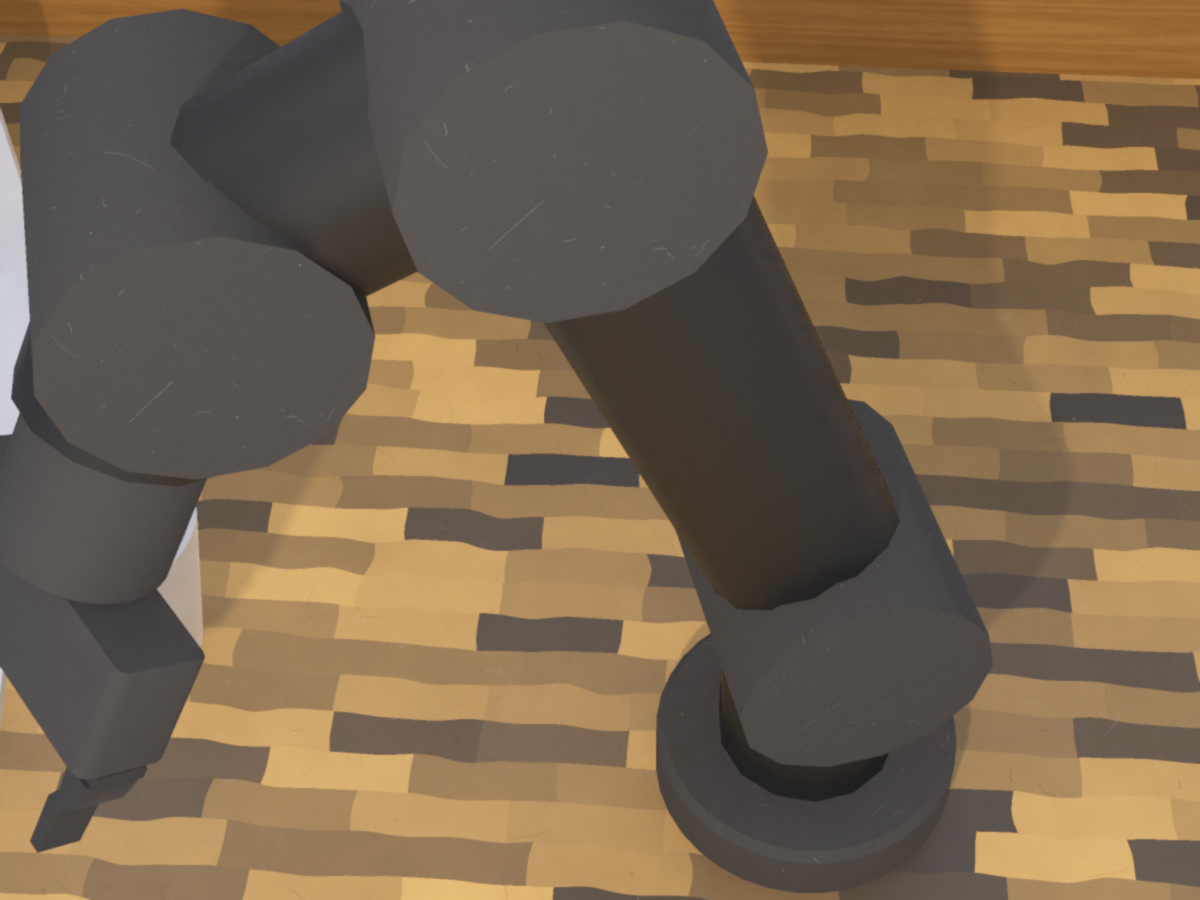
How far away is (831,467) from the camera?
2.229ft

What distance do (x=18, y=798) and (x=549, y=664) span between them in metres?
0.258

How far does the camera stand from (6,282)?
43.60 inches

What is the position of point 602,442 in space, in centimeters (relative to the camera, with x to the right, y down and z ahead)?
(0.1, -0.4, 102.8)

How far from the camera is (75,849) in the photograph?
2.857ft

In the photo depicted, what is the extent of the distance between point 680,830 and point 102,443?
374mm

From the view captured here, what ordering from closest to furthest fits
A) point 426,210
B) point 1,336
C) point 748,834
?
point 426,210
point 748,834
point 1,336

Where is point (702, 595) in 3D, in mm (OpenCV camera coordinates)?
(42, 59, 775)

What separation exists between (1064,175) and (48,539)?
0.730 meters

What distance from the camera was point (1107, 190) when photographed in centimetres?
115.5

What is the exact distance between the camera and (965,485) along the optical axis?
1.004 metres

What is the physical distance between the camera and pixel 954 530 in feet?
3.230

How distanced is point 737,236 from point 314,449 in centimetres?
48.7

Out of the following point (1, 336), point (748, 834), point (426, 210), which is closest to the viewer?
point (426, 210)

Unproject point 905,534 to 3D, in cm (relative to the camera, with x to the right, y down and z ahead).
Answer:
(12.0, 3.3, 74.3)

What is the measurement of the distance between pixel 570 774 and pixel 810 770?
0.127 metres

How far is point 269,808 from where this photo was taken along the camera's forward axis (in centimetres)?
88.3

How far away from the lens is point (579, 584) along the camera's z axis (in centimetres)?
96.6

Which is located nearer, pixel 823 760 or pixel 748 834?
pixel 823 760

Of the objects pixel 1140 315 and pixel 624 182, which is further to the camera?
pixel 1140 315

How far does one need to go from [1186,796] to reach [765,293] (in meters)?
0.406

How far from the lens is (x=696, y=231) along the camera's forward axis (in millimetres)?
540

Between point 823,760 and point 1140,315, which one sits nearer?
point 823,760
